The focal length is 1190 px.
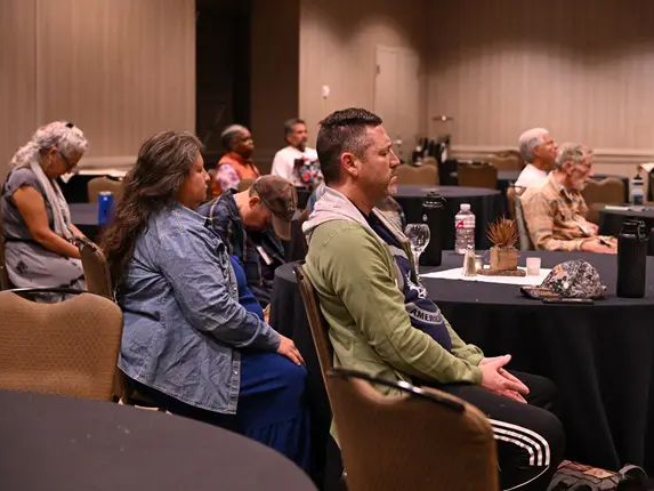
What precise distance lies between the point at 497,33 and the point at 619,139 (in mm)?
2296

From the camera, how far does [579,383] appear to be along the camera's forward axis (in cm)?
374

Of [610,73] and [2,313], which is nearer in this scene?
[2,313]

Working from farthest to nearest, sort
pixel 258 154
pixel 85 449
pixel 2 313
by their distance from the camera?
pixel 258 154 > pixel 2 313 > pixel 85 449

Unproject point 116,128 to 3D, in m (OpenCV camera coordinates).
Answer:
(-1.96, -1.09, 11.10)

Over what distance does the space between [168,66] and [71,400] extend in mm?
9782

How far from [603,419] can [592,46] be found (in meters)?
13.2

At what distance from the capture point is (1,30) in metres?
9.42

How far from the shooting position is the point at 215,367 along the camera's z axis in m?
3.83

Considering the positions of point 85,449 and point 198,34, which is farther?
point 198,34

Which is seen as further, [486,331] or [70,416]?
[486,331]

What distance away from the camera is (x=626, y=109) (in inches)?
633

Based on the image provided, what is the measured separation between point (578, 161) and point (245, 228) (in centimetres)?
253

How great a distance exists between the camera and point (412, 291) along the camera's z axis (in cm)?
330

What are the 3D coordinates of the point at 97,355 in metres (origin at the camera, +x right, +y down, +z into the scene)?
(-0.59, 0.28, 3.04)

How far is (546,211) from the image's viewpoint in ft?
21.3

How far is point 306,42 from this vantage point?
47.1 ft

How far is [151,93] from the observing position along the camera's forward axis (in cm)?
1160

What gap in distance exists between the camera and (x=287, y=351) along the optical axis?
3.97 meters

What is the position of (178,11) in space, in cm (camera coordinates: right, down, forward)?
(-149, -235, 1197)

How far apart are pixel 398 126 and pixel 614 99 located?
117 inches

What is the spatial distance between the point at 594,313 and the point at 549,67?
13191mm

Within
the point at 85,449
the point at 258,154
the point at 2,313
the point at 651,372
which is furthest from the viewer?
the point at 258,154
